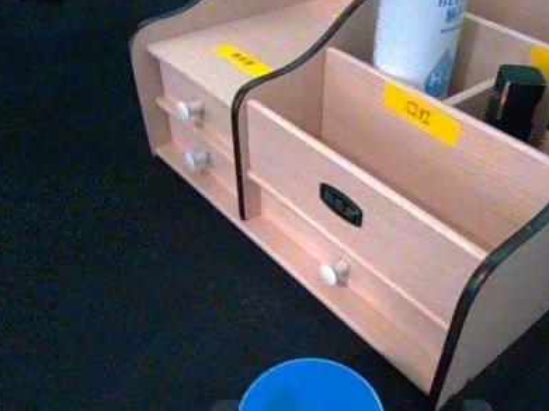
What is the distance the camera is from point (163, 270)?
1.090 ft

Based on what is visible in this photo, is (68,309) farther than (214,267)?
No

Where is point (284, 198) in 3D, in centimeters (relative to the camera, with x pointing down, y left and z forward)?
(-0.4, -0.6, 31.1)

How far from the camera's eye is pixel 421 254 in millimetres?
233

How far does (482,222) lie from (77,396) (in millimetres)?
216

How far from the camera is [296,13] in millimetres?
419

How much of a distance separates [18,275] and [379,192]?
0.218 metres

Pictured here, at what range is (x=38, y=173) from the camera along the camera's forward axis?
40.9 centimetres

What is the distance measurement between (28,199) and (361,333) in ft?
0.795

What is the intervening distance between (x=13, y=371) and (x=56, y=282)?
60mm

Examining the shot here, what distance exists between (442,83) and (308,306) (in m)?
0.142

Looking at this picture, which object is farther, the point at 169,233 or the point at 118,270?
the point at 169,233

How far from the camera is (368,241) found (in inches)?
10.30

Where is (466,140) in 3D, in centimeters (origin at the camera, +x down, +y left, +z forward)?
(-3.1, -9.2, 26.0)

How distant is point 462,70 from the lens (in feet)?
1.046

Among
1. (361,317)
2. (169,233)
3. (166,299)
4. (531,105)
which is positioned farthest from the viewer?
(169,233)

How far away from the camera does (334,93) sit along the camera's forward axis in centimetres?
32.8

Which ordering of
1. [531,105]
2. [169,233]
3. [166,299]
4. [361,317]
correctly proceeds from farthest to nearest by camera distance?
[169,233] > [166,299] > [361,317] > [531,105]

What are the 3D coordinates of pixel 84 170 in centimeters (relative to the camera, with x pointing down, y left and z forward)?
(-2.4, 13.4, 41.0)

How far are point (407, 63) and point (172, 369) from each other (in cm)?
19.7

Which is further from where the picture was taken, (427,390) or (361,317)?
(361,317)

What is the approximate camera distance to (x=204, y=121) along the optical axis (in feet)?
1.187

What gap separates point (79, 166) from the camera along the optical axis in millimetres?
415
